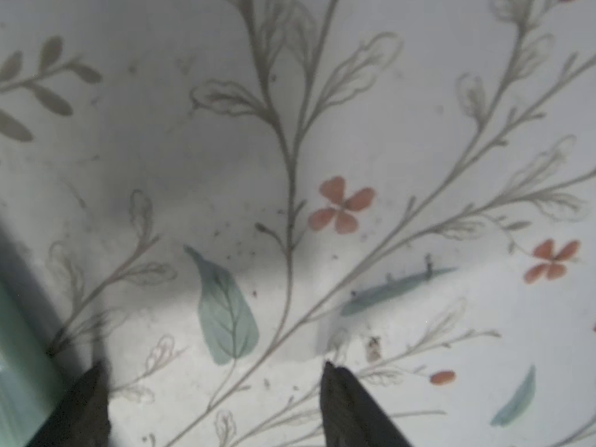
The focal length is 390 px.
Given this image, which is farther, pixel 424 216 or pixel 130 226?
pixel 424 216

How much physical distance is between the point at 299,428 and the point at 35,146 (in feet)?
0.34

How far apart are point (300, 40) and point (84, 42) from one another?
0.121 ft

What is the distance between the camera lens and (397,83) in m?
0.08

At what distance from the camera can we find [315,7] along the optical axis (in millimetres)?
65

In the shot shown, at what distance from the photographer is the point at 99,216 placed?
71mm

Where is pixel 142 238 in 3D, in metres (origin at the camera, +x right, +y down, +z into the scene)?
(-0.032, 0.003, 0.077)

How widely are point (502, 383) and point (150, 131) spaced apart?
0.13 m

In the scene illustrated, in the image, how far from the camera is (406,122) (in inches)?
3.25

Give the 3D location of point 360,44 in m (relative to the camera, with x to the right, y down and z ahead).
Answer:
(0.011, -0.030, 0.071)

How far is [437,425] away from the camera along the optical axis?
5.62 inches

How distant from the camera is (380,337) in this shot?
0.11 m

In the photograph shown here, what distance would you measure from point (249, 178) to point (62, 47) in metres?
0.04

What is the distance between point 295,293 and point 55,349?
0.06m

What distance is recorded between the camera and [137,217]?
74mm

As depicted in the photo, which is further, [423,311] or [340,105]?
[423,311]

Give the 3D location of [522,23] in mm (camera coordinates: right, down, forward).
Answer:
(41, -36, 79)

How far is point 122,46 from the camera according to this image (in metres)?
0.06

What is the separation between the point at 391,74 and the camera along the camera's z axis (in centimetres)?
7.6

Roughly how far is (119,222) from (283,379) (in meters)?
0.06

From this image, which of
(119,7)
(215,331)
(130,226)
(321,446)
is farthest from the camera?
(321,446)

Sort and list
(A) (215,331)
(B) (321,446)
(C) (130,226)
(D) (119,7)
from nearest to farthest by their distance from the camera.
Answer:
(D) (119,7)
(C) (130,226)
(A) (215,331)
(B) (321,446)

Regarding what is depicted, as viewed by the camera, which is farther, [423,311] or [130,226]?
[423,311]
